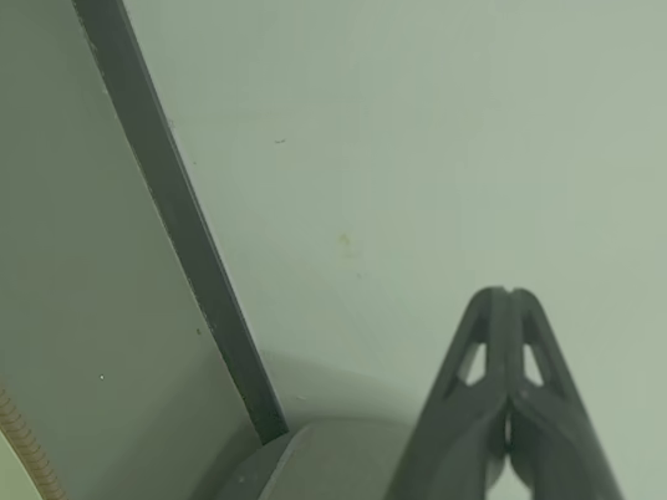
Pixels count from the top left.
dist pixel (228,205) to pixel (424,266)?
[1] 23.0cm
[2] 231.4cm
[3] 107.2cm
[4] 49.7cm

[1] 23.0cm

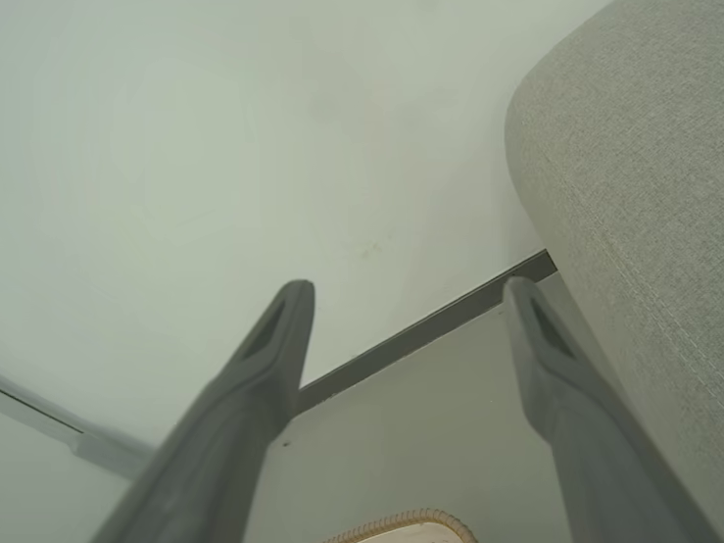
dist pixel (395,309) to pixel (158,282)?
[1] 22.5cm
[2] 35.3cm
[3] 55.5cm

[2] 35.3cm

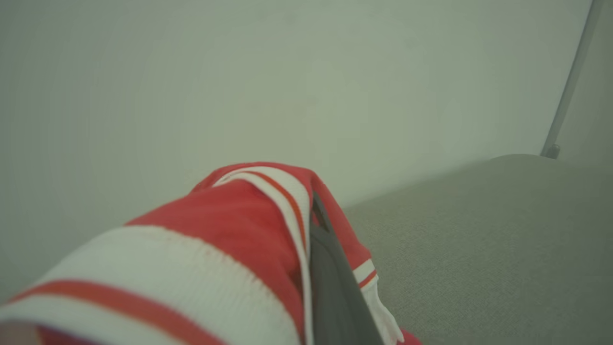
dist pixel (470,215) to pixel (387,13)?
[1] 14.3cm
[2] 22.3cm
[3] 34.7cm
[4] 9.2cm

[3] 34.7cm

